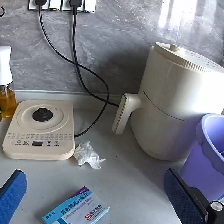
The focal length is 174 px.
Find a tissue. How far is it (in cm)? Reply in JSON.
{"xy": [88, 154], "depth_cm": 38.0}
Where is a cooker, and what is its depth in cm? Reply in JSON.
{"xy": [39, 134], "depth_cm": 40.3}
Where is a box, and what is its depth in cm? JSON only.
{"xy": [76, 217], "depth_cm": 25.9}
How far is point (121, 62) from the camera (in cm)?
48.8
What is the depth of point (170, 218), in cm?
28.6
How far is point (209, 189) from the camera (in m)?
0.241
